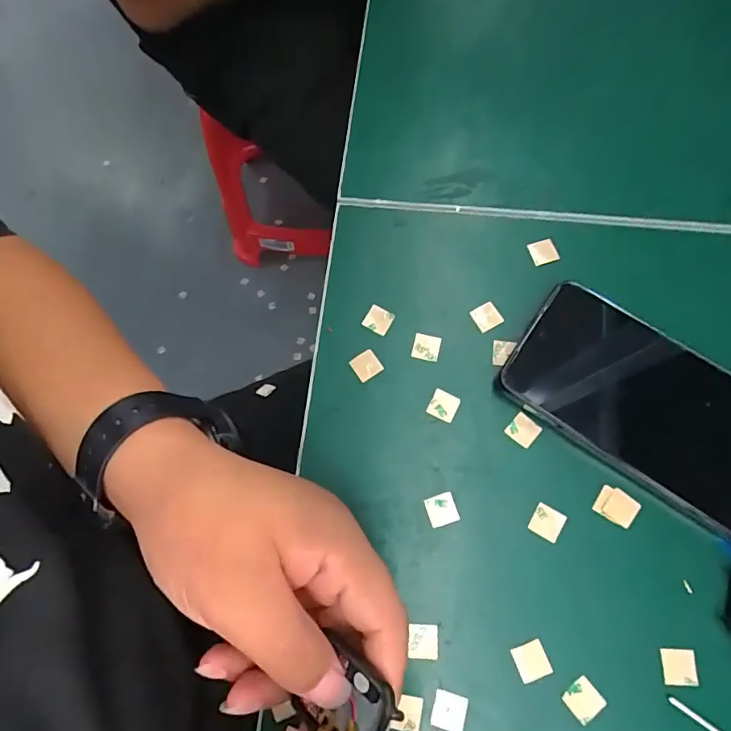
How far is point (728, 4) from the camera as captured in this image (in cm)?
33.6

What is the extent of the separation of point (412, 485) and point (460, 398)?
0.182 ft

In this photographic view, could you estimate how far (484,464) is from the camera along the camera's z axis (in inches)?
10.32

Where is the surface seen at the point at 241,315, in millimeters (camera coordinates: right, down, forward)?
(-285, -115, 1094)

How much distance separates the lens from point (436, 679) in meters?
0.233

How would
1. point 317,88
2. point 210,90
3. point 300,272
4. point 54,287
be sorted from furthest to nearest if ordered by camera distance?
point 300,272 > point 210,90 > point 317,88 > point 54,287

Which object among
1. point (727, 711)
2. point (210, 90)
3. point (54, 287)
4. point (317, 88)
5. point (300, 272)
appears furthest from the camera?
point (300, 272)

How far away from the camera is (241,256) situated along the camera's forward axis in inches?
43.18

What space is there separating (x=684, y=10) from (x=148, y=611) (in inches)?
20.91

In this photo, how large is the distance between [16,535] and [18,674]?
57mm

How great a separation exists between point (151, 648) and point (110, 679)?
0.085 ft

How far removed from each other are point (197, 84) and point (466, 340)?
53.5 centimetres

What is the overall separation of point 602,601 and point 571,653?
0.096 feet

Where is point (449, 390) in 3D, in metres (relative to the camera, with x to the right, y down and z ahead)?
(0.048, 0.014, 0.274)

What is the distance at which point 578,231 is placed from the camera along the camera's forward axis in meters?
0.294

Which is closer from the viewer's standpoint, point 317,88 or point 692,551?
point 692,551

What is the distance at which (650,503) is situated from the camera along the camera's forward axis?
25.0 centimetres

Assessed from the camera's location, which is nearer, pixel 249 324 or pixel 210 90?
pixel 210 90

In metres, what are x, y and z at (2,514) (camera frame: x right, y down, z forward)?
(-0.147, 0.060, 0.193)

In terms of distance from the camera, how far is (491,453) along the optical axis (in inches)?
10.38

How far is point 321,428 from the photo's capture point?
0.271 metres

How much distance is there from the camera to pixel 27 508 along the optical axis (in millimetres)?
206

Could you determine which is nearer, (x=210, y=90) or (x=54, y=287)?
(x=54, y=287)
